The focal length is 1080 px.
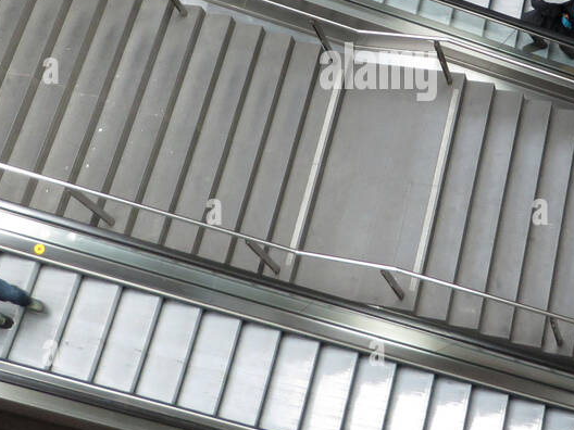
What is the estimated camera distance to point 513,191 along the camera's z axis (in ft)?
33.5

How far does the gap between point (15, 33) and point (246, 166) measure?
253 cm

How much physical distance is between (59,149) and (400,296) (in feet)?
11.0

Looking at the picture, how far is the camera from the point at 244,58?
1034 cm

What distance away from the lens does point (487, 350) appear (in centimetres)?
919

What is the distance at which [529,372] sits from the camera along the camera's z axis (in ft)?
30.3

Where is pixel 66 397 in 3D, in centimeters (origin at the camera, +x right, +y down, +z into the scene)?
(-171, 142, 882)

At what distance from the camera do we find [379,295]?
965 cm

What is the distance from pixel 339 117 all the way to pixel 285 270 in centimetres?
172

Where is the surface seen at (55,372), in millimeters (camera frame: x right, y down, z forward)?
(-1803, 1231, 8836)

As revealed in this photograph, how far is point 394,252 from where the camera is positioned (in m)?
9.97

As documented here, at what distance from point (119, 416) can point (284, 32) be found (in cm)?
401

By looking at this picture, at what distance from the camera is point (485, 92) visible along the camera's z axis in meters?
10.4

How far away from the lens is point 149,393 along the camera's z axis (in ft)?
29.2

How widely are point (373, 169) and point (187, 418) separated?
293cm

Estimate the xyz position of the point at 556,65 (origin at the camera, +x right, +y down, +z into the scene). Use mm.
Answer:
(2596, -1436, 10201)

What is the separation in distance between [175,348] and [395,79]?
3419 millimetres

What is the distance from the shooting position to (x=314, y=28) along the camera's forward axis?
33.1 feet

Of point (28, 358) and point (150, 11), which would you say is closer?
point (28, 358)
